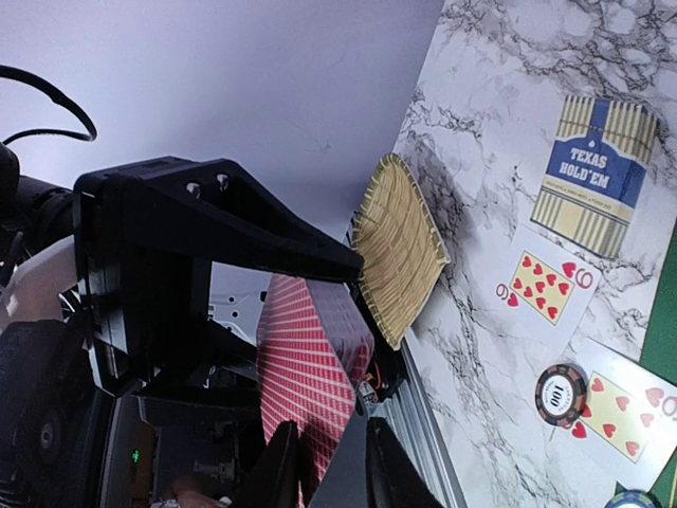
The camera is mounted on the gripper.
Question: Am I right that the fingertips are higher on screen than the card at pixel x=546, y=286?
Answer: no

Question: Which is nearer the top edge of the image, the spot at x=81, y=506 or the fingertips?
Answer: the fingertips

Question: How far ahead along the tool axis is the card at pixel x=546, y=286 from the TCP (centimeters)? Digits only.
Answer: 12.6

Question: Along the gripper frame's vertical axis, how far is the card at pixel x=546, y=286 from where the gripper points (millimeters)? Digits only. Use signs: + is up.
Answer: -31

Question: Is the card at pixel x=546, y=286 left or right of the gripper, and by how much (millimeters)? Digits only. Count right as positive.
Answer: 149

